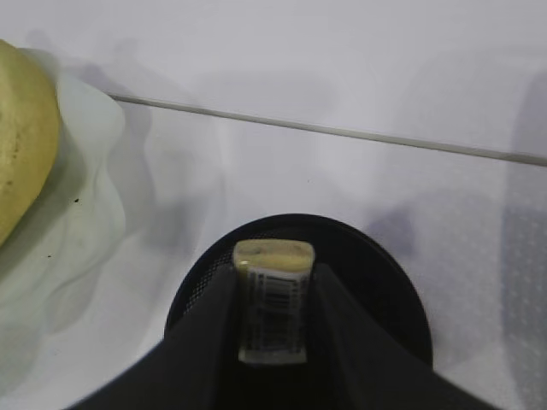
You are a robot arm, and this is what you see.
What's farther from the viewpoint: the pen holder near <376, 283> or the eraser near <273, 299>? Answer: The pen holder is the more distant one.
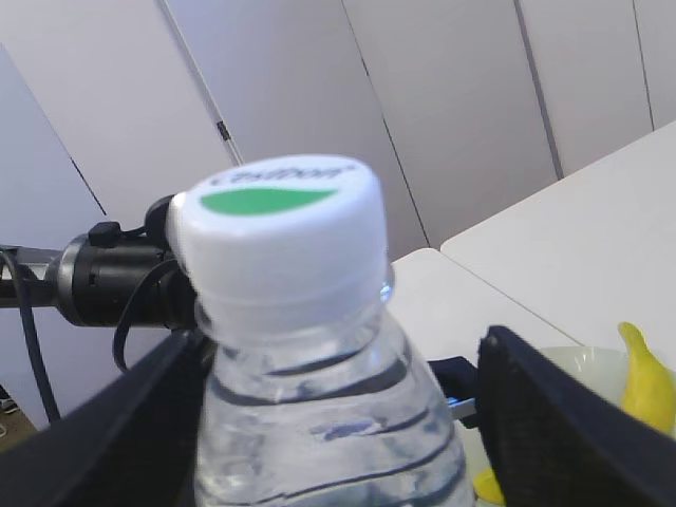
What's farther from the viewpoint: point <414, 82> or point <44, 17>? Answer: Point <414, 82> is the more distant one.
